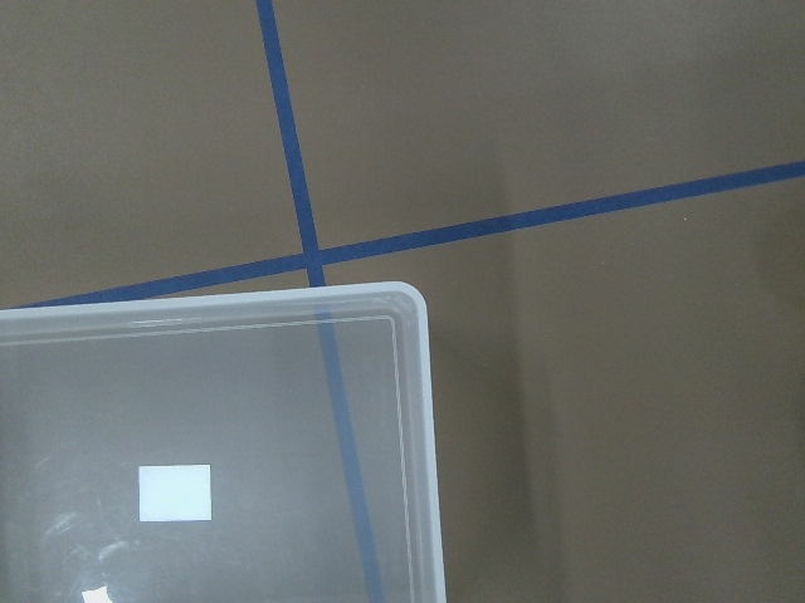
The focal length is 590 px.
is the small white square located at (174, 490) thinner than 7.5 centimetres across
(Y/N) Y.
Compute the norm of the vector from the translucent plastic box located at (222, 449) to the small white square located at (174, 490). 4.0 centimetres.
